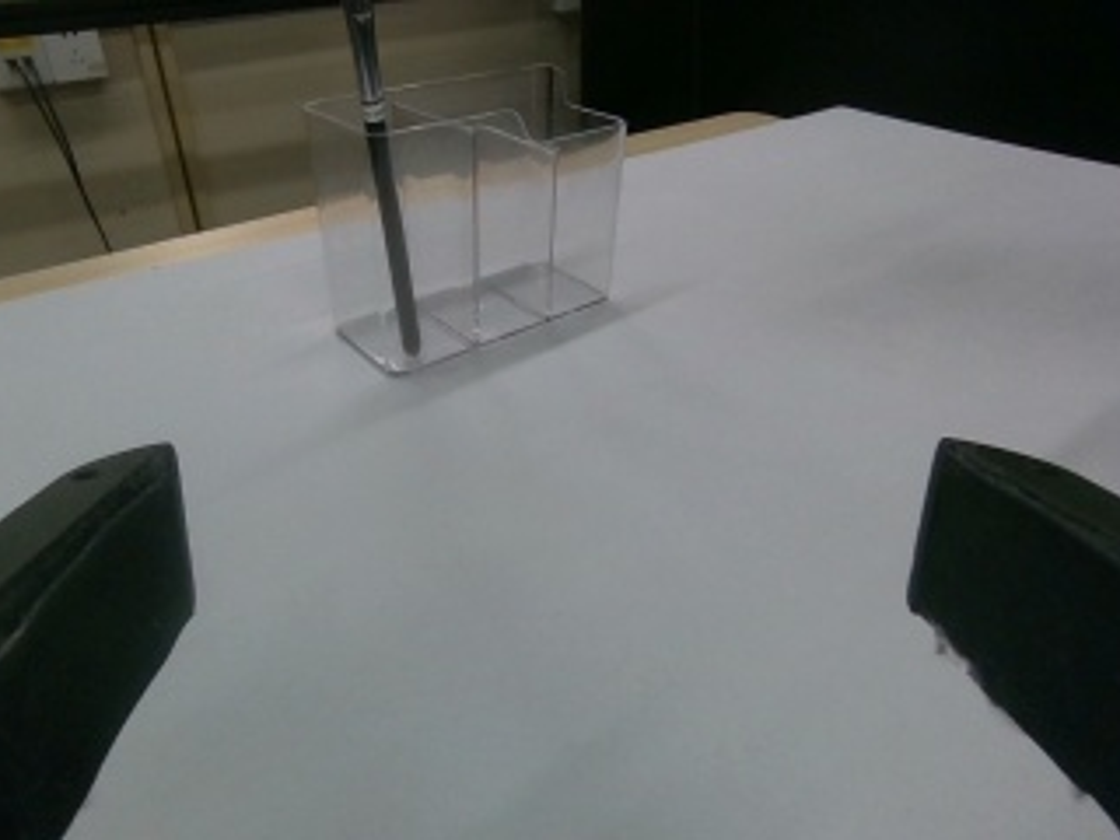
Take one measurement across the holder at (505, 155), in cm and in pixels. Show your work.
True size ≈ 13.2 cm
Edge pixels: (322, 242), (616, 196)
Apparent size = √((616 - 322)² + (242 - 196)²) = 298 px
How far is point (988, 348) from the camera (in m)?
0.332
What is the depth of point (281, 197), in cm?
158.2
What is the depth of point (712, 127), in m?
0.703
